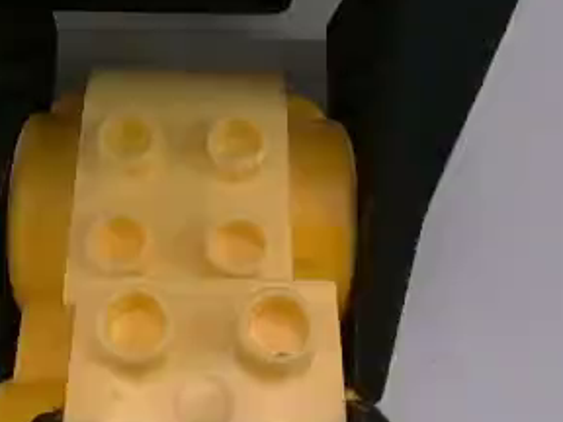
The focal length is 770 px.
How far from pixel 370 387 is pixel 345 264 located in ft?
0.08

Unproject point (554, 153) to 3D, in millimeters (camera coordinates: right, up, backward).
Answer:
(58, 13, -170)

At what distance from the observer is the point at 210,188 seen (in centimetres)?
11.1

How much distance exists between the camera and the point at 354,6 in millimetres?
140

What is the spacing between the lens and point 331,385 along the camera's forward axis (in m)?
0.09

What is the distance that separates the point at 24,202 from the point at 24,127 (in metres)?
0.01

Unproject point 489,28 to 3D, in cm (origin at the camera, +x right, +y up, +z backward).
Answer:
(2.9, 2.5, -10.8)

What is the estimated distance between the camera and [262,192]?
11.2 centimetres

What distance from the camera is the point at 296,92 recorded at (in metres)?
0.17

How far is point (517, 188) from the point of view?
0.17 metres

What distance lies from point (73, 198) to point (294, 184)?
0.110ft

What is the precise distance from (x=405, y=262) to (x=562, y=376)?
0.157 ft

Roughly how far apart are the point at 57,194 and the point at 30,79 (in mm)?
29

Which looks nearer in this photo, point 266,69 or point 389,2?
point 389,2

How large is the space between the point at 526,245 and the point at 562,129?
3.1cm

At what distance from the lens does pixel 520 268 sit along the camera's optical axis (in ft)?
0.51

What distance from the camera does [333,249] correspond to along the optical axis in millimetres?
119

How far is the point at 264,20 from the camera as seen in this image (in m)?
0.18

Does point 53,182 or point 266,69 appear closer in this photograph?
point 53,182

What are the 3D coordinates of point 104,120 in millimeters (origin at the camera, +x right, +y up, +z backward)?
(-27, 14, -113)
